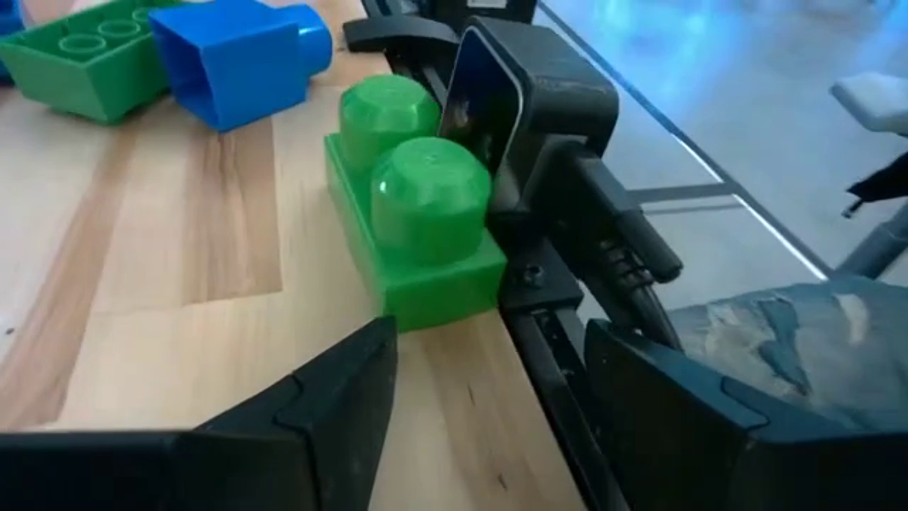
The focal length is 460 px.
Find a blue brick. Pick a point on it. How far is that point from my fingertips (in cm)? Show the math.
Where the fingertips would meet: pixel (499, 340), depth ≈ 11.0 cm
Blue brick: pixel (244, 50), depth ≈ 15.0 cm
Ahead = object depth - fingertip depth = 15.0 - 11.0 = 4.0 cm
Right of the fingertips ≈ -8.0 cm
Down from the fingertips ≈ -8.8 cm
Distance = sqrt(ahead^2 + right^2 + down^2) = sqrt(4.0^2 + (-8.0)^2 + (-8.8)^2) = 12.5 cm
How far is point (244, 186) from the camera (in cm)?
14.0
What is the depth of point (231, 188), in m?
0.139
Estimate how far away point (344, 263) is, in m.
0.125
